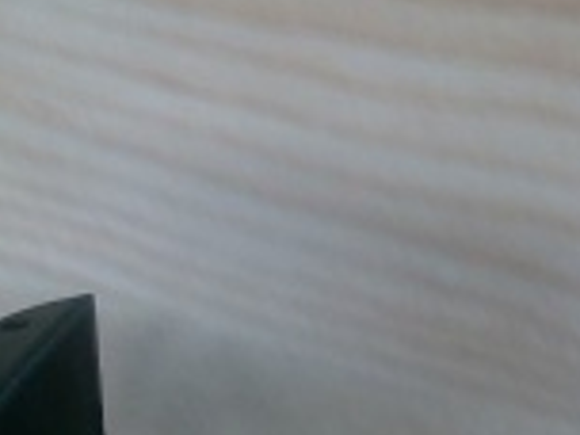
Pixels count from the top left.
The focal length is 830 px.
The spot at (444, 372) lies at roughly eleven centimetres from the camera.
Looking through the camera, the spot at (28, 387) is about eight centimetres away.
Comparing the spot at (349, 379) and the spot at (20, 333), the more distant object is the spot at (349, 379).
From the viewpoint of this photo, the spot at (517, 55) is fourteen centimetres away.
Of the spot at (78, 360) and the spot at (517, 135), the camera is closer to the spot at (78, 360).
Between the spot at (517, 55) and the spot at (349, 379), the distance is six centimetres.
